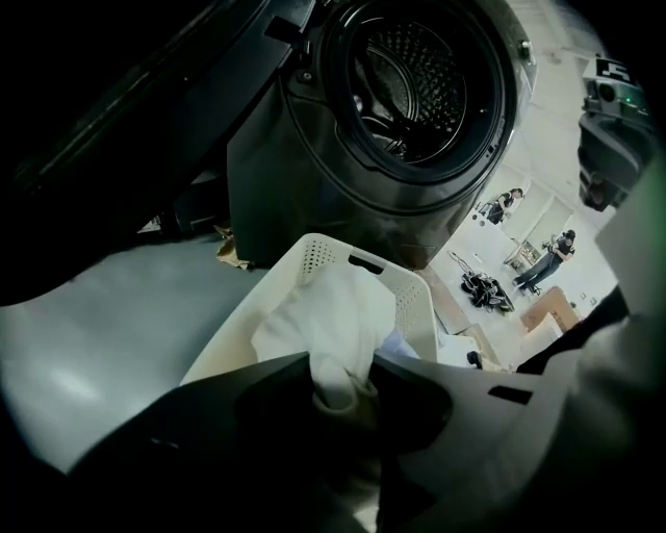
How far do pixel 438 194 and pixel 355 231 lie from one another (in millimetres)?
220

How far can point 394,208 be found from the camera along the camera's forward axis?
1.025 ft

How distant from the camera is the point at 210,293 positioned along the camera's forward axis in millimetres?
290

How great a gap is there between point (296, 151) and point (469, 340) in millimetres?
629

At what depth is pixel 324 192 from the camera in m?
0.255

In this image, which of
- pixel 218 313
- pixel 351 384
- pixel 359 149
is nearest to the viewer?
pixel 351 384

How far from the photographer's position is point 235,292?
30.9 cm

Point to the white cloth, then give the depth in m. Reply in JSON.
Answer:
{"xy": [333, 313], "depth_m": 0.087}

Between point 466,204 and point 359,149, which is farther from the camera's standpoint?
point 466,204

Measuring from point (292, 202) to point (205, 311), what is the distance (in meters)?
0.278

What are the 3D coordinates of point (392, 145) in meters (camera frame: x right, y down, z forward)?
(0.236, -0.511, 0.524)

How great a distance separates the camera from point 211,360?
0.403 feet

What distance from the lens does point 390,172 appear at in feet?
0.825

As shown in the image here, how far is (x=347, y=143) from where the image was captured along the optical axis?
0.204 metres

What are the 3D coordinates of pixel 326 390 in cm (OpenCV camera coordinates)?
(-0.5, 6.8, 7.4)

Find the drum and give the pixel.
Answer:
[416, 74]

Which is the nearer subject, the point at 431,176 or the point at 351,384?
the point at 351,384

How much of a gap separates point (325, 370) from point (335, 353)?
11mm

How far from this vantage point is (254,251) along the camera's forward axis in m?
0.314
